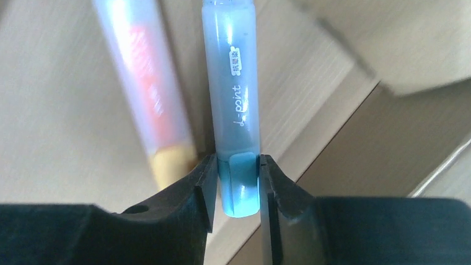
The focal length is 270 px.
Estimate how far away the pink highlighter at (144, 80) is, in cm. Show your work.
Physical size ≈ 2.4 cm
Edge pixels: (122, 87), (175, 72)
Apparent size = sqrt((175 - 122)^2 + (87 - 72)^2) = 55 px
Depth = focal length * physical size / apparent size = 270 * 2.4 / 55 = 11.8 cm
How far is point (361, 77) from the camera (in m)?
0.153
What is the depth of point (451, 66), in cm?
11.6
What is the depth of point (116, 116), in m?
0.133
